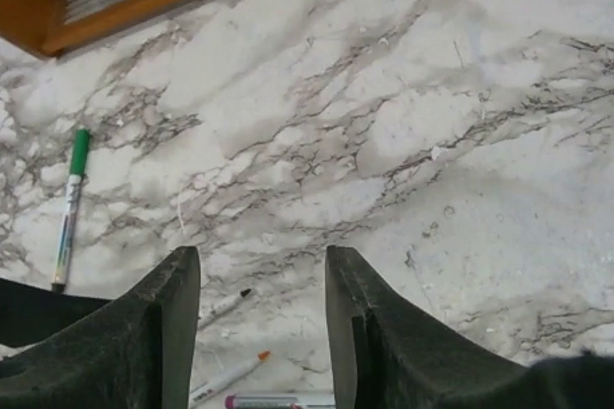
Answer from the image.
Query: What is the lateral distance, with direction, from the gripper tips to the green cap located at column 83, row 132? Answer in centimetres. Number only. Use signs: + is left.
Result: +17.0
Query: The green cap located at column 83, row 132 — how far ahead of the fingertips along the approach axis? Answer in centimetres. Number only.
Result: 27.9
